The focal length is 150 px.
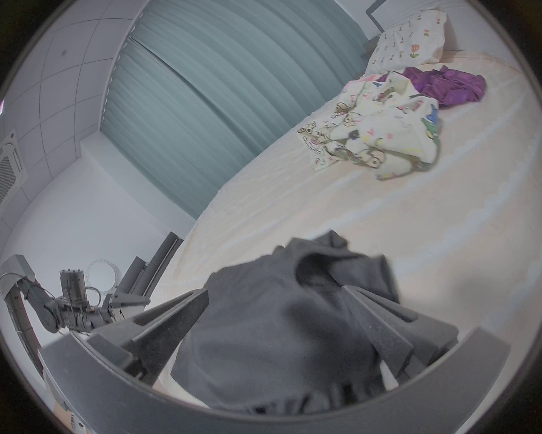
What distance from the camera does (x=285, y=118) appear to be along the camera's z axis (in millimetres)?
1260

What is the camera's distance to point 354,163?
0.23 metres

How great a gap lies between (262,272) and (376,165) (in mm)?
192

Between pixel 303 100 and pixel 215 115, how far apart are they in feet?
2.95

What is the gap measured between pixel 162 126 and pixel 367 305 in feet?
7.52

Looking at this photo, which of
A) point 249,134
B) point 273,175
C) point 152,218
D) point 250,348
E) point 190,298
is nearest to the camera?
point 190,298

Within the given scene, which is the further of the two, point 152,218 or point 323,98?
point 152,218

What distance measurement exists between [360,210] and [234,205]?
1.706 feet

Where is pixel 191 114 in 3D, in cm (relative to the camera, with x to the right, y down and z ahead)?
(-88.7, -113.7, 130.7)

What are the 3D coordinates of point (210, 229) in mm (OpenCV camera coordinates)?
(-276, 55, 637)

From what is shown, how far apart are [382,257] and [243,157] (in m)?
1.72

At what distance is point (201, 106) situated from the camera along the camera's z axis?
4.076ft

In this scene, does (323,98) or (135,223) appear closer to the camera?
(323,98)

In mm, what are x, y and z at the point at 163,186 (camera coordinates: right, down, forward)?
(-1763, -503, 2063)

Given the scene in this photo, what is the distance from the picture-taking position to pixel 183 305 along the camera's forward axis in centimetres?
6.4

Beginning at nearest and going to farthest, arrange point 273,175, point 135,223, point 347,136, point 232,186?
point 347,136, point 273,175, point 232,186, point 135,223

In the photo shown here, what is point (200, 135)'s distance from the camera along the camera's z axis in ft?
4.83

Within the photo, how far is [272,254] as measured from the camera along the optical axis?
211 mm

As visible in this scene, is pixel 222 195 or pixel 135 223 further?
pixel 135 223

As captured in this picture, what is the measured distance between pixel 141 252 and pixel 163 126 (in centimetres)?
180.0

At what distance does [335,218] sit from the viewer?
0.18 metres

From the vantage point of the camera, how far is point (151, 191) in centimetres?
200.7

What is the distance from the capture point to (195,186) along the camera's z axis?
199.0 cm
